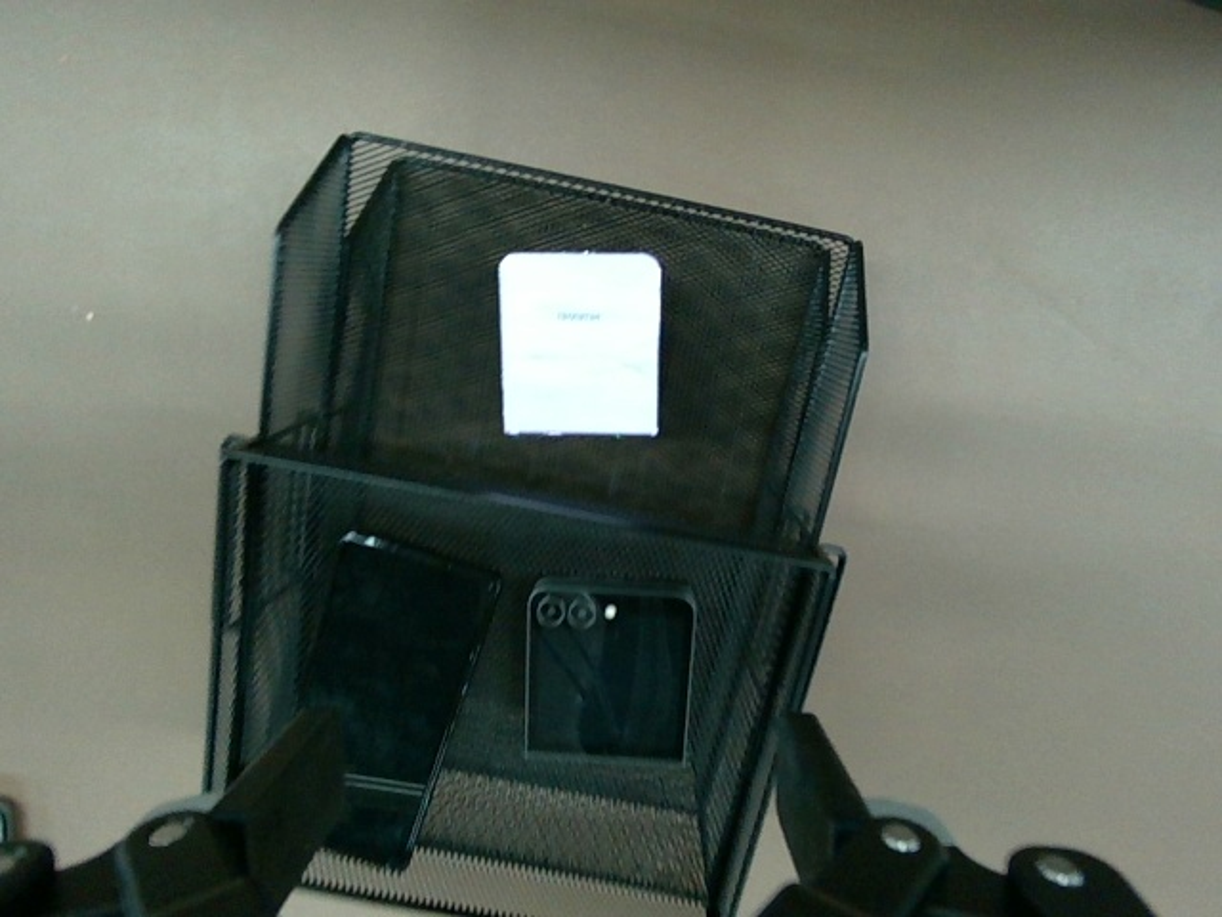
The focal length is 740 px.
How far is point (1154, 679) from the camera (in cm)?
46.5
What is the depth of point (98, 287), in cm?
41.8
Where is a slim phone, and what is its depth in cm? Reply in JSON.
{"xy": [398, 696], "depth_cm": 32.4}
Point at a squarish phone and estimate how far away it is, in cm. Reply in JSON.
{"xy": [610, 671], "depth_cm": 31.5}
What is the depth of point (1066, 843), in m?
0.494
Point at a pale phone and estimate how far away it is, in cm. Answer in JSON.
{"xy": [579, 342], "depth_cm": 33.7}
